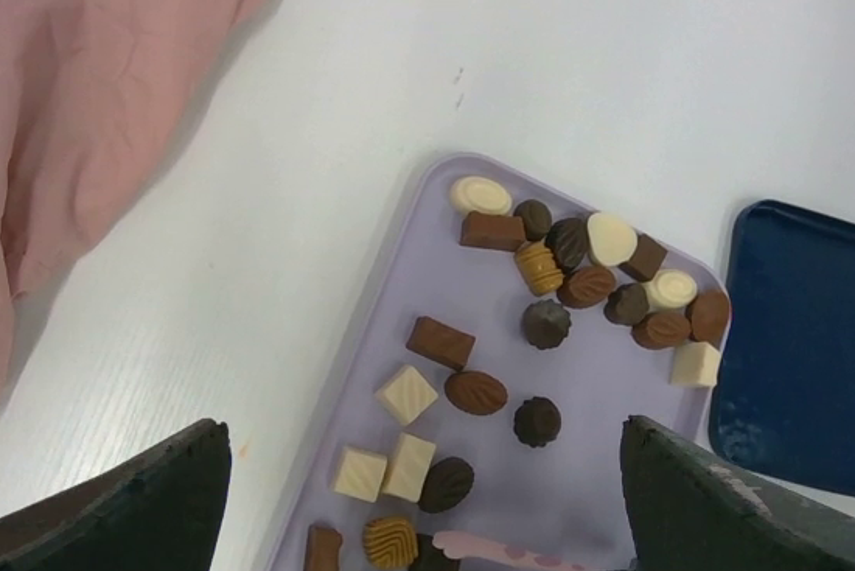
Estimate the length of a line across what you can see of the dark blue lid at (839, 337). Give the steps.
Real size: about 18.9 cm
Endpoints: (821, 488), (853, 225)
Size in the image = sqrt((853 - 821)^2 + (488 - 225)^2) = 265 px
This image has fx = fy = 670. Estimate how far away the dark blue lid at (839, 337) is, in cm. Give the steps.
Depth = focal length * real size / size in the image = 670 * 18.9 / 265 = 47.8 cm
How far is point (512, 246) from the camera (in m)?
0.40
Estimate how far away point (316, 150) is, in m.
0.39
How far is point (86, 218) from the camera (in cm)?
33.8
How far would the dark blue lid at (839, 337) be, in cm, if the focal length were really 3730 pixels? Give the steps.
Depth = focal length * real size / size in the image = 3730 * 18.9 / 265 = 266.0 cm
